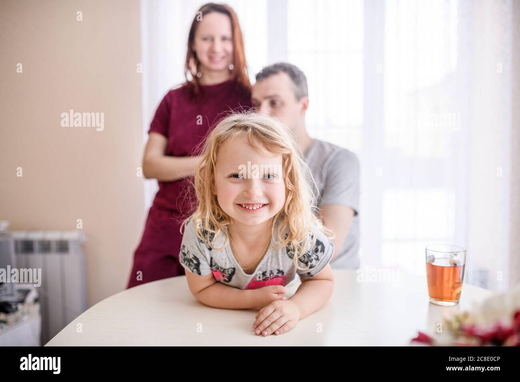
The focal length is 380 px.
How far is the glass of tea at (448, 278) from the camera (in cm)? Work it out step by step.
Edge pixels: (445, 244), (445, 305)
True size ≈ 13.7 cm
Apparent size = 305 − 244 = 61 px
Distance = focal length × true size / apparent size = 380 × 13.7 / 61 = 85.3 cm
